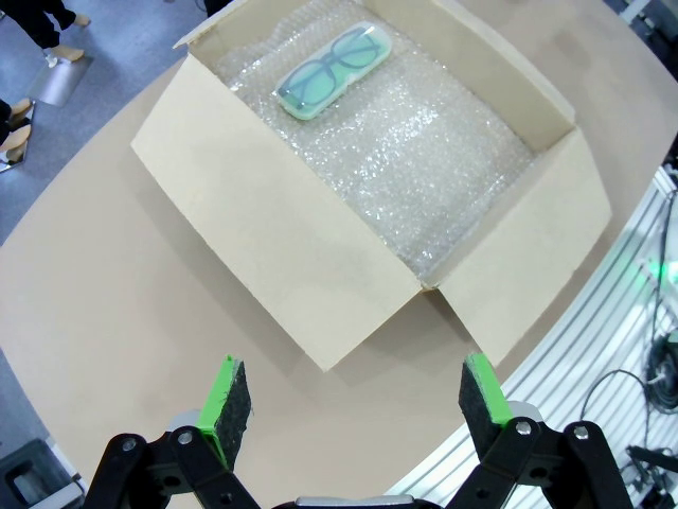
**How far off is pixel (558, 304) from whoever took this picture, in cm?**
42.0 cm

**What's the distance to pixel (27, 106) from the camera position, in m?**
1.396 m

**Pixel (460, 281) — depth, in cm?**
31.8 cm

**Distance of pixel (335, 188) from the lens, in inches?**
16.5 in

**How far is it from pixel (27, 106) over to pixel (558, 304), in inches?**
89.9 in

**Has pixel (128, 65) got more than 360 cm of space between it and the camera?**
no

